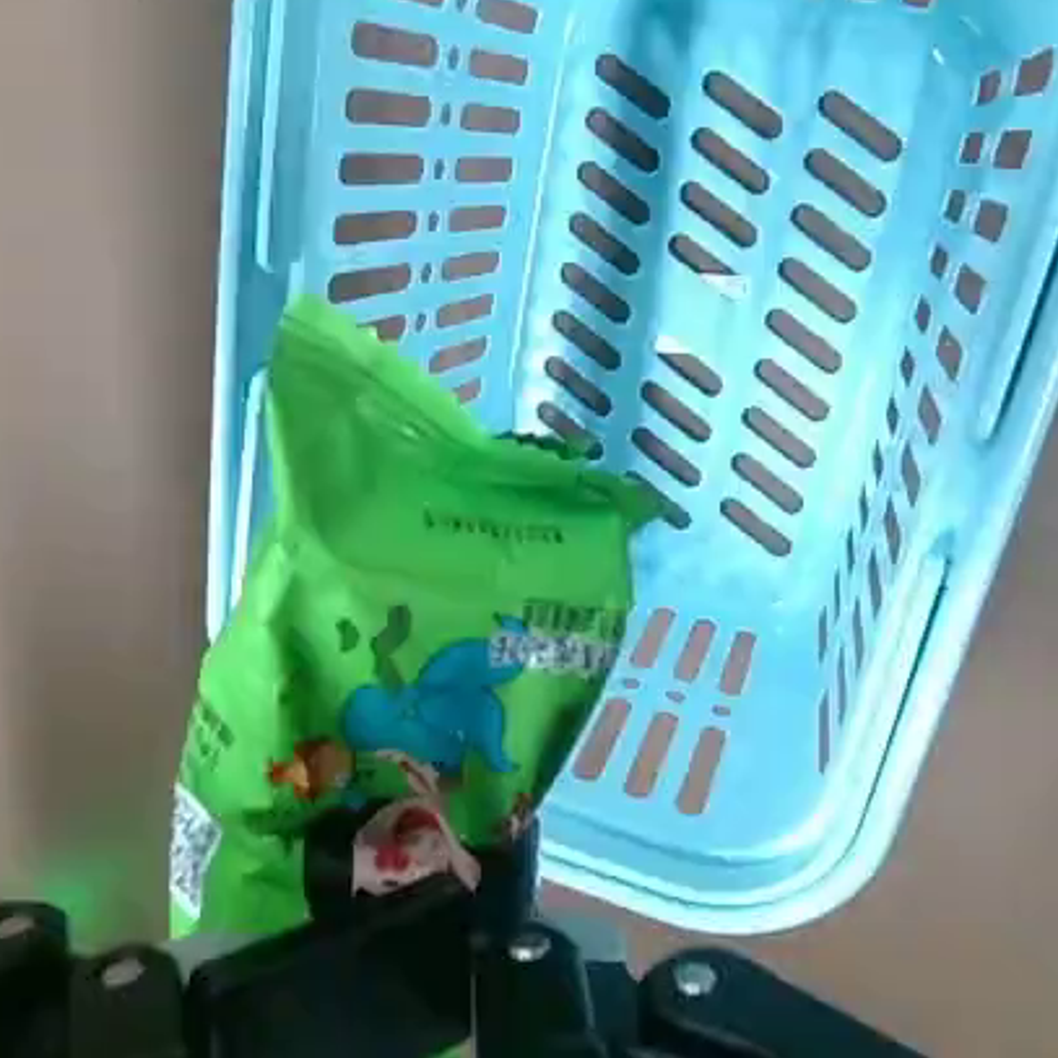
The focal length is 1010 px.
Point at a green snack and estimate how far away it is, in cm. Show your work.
Position in the image: (406, 664)
Edge pixels: (233, 614), (595, 697)
Span in pixels = sqrt((595 - 233)^2 + (697 - 614)^2) = 371 px
Real span ≈ 4.7 cm
Depth = focal length * real span / span in pixels = 1010 * 4.7 / 371 = 12.8 cm
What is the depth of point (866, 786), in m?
0.294
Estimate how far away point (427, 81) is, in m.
0.345
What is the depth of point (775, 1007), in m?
0.097
